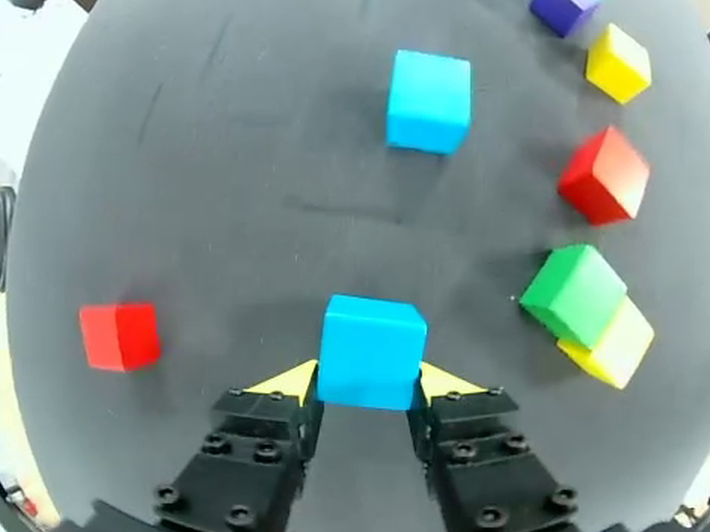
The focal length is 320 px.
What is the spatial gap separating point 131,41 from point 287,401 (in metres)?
0.26

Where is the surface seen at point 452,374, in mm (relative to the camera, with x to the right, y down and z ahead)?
(43, 48, 129)

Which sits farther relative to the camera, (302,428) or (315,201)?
(315,201)

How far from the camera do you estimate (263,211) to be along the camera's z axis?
136mm

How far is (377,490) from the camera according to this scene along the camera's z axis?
13.1 cm

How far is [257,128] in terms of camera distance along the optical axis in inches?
5.39

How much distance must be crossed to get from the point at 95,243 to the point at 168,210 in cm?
6.4

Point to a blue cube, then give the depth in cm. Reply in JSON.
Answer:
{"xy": [374, 344], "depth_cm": 9.0}

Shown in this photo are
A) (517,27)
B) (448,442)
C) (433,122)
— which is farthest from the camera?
(517,27)

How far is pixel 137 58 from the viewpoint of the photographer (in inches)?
5.72

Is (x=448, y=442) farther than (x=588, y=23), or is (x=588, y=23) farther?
(x=588, y=23)

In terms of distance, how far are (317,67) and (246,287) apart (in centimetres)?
11.2

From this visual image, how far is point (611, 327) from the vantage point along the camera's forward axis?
9.5 centimetres

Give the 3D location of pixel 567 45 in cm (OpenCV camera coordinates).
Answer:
(12.8, -13.1, 12.4)

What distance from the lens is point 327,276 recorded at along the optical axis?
5.27 inches

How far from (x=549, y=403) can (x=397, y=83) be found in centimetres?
16.0

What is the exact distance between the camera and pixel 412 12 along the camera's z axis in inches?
5.17

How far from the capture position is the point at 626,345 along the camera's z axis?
0.309ft
